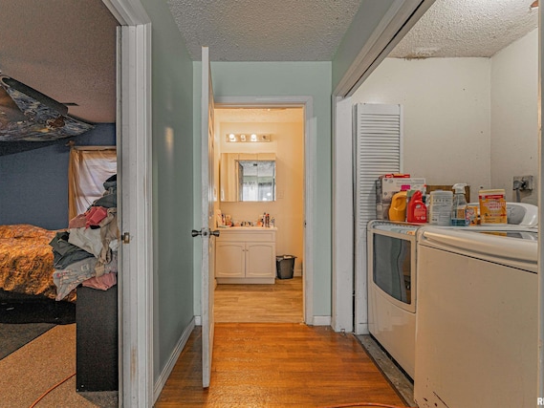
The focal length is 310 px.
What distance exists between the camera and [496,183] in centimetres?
292

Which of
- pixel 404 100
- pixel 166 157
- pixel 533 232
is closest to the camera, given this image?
pixel 533 232

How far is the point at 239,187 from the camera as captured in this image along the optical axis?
4853 millimetres

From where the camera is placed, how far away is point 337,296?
273 centimetres

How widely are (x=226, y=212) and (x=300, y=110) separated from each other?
6.33 feet

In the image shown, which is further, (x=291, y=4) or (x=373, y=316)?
(x=373, y=316)

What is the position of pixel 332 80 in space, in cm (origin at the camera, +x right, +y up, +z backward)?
(55, 114, -289)

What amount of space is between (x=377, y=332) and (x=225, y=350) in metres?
1.18

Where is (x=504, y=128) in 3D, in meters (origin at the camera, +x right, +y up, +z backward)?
(2.07, 0.68, -2.85)

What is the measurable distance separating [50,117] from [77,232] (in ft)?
2.73

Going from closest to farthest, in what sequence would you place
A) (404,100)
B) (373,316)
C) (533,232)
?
(533,232), (373,316), (404,100)

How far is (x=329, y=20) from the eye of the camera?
228 cm

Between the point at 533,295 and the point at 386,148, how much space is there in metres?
2.00

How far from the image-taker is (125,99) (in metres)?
1.58

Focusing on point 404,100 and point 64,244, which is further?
point 404,100

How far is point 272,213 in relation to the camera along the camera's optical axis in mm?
4987

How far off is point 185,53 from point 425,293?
2519mm

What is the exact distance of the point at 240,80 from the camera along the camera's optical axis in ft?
9.58

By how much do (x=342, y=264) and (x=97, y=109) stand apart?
231 centimetres

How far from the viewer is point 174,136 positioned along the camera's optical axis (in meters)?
2.24

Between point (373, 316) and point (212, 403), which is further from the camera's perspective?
point (373, 316)

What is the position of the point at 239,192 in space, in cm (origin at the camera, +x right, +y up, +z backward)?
(-51, 18, -485)

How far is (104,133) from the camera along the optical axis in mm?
2236
